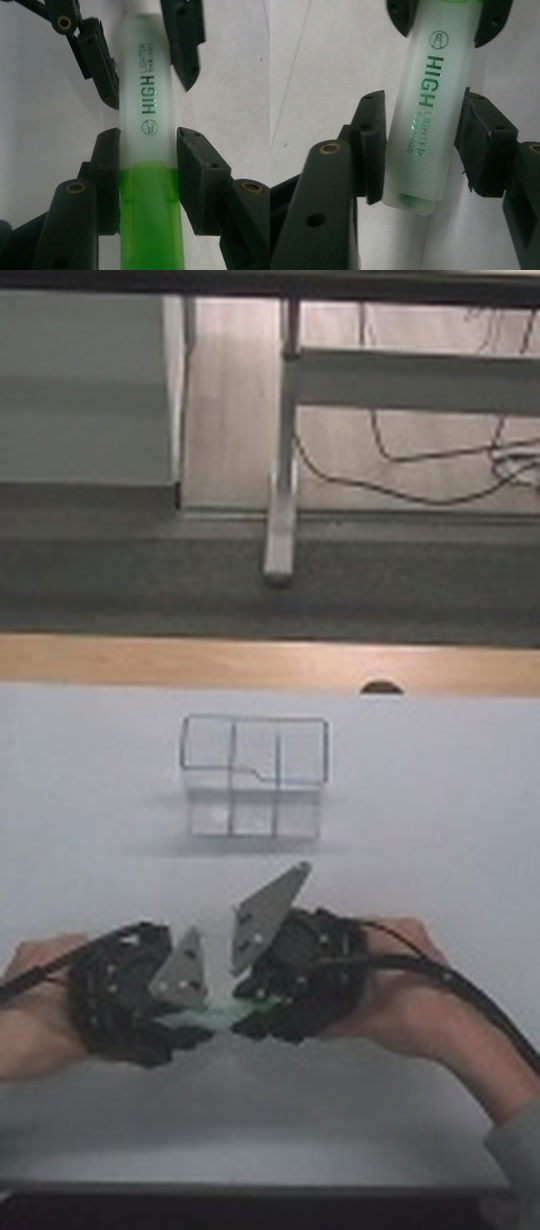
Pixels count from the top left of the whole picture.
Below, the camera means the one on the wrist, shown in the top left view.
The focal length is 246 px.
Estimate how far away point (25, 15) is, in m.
0.16
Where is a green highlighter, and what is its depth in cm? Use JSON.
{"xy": [148, 169], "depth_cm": 7.8}
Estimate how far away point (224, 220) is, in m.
0.07
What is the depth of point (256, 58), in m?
0.15
